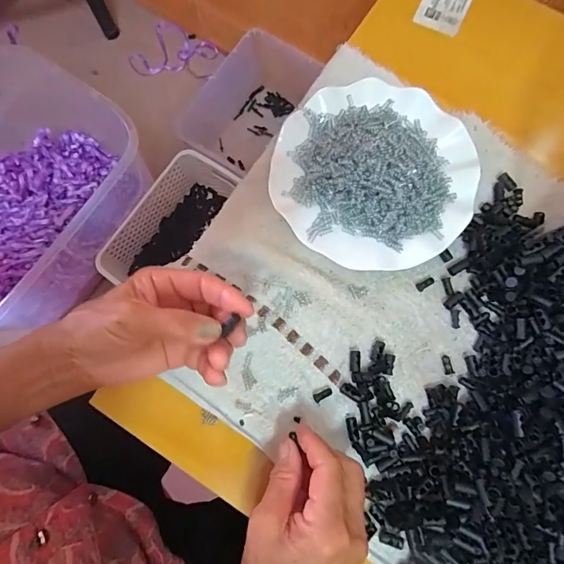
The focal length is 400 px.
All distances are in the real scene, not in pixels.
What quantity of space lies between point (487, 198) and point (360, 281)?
0.489ft

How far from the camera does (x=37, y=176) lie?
31.63 inches

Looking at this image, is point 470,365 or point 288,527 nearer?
point 288,527

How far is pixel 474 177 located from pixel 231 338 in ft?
0.863

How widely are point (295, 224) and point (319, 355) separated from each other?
119 mm

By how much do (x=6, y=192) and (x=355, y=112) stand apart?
72.8cm

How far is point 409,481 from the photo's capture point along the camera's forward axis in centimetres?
32.0

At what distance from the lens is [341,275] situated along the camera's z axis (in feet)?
1.194

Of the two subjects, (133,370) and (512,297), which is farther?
(512,297)

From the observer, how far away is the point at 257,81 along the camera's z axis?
92.6 centimetres

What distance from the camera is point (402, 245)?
1.168 feet

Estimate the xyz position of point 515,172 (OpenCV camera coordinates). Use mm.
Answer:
(226, -106, 384)

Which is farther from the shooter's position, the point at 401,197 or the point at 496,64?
the point at 496,64

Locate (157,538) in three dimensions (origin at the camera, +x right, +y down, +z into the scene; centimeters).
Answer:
(-11.4, 23.5, 36.2)

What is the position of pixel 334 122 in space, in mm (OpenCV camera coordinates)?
(50, -152, 378)

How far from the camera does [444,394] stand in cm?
33.7

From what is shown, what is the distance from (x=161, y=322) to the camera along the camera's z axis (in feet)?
0.861

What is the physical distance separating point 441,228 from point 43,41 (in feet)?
3.472

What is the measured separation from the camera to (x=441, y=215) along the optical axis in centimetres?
35.9

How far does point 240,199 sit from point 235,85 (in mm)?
648

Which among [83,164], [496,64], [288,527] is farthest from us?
[83,164]

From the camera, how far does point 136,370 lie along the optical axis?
296 millimetres

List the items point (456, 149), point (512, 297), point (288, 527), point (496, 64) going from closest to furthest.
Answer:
point (288, 527)
point (512, 297)
point (456, 149)
point (496, 64)
